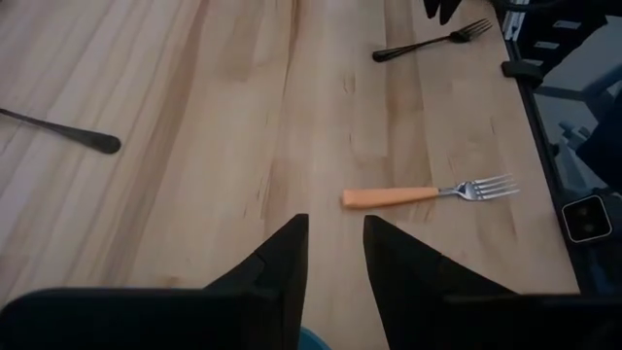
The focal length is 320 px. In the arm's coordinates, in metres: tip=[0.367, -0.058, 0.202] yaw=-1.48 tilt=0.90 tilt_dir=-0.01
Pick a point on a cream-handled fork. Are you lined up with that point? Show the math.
Cream-handled fork: pixel (487, 189)
Spot straight below the gripper: (298, 317)
Gap right in the picture ≈ 0.219 m
Gap up in the picture ≈ 0.140 m
Picture right, in the arm's axes = (cos(yaw), sin(yaw)) = (cos(-1.48), sin(-1.48)) = (0.091, -0.996)
Picture up, in the arm's axes = (-sin(yaw), cos(yaw)) = (0.996, 0.091)
Move = gap right · picture right + gap up · picture up = 0.219 · (0.091, -0.996) + 0.140 · (0.996, 0.091) = (0.159, -0.205) m
Goal = tip + move = (0.367, -0.058) + (0.159, -0.205) = (0.526, -0.263) m
Length of the move = √(0.159² + (-0.205)²) = 0.259 m
Lined up (within 0.02 m)? 0.259 ≥ 0.02, so no
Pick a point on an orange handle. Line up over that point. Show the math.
Orange handle: pixel (360, 198)
Spot straight below the gripper: (298, 317)
Gap right in the picture ≈ 0.063 m
Gap up in the picture ≈ 0.116 m
Picture right, in the arm's axes = (cos(yaw), sin(yaw)) = (cos(-1.48), sin(-1.48)) = (0.091, -0.996)
Picture up, in the arm's axes = (-sin(yaw), cos(yaw)) = (0.996, 0.091)
Move = gap right · picture right + gap up · picture up = 0.063 · (0.091, -0.996) + 0.116 · (0.996, 0.091) = (0.121, -0.052) m
Goal = tip + move = (0.367, -0.058) + (0.121, -0.052) = (0.488, -0.110) m
Length of the move = √(0.121² + (-0.052)²) = 0.132 m
Lined up before the move (within 0.02 m)? 0.132 ≥ 0.02, so no
